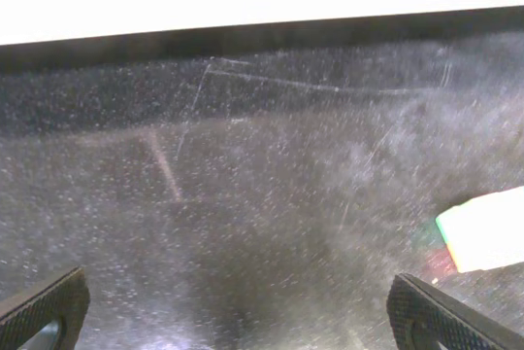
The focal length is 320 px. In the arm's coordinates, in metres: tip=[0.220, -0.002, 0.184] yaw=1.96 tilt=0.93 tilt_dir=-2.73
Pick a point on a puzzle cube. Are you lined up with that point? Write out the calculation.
Puzzle cube: at (492, 229)
Going straight down, the gripper lands at: (242, 306)
Offset right in the picture ≈ 0.201 m
Offset up in the picture ≈ 0.061 m
Picture right, in the arm's axes = (cos(yaw), sin(yaw)) = (cos(1.96), sin(1.96)) = (-0.379, 0.925)
Picture up, in the arm's axes = (-sin(yaw), cos(yaw)) = (-0.925, -0.379)
Move = offset right · picture right + offset up · picture up = 0.201 · (-0.379, 0.925) + 0.061 · (-0.925, -0.379) = (-0.133, 0.163) m
New position = tip + move = (0.220, -0.002) + (-0.133, 0.163) = (0.087, 0.161) m
Length of the move = √((-0.133)² + 0.163²) = 0.210 m
Lined up (within 0.02 m)? 0.210 ≥ 0.02, so no
